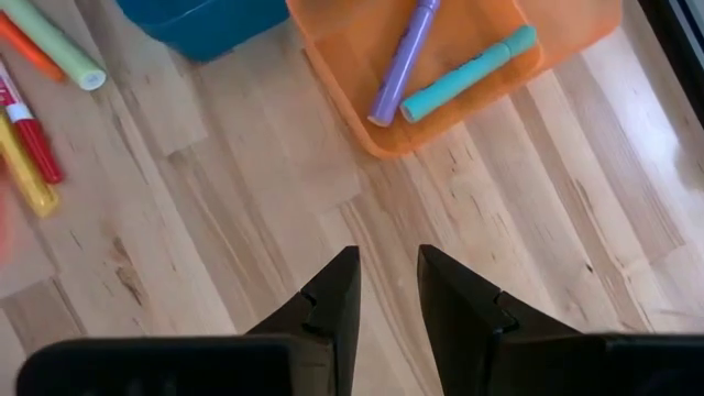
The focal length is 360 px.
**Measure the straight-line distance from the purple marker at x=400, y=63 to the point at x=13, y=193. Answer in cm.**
29.2 centimeters

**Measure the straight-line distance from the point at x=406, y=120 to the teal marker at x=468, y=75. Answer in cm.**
5.6 centimeters

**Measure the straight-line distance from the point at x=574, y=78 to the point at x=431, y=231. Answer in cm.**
17.4 centimeters

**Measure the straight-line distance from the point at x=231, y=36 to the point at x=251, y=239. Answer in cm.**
14.5 centimeters

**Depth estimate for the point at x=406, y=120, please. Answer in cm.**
27.5 centimeters

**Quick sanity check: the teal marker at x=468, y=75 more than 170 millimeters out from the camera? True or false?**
True

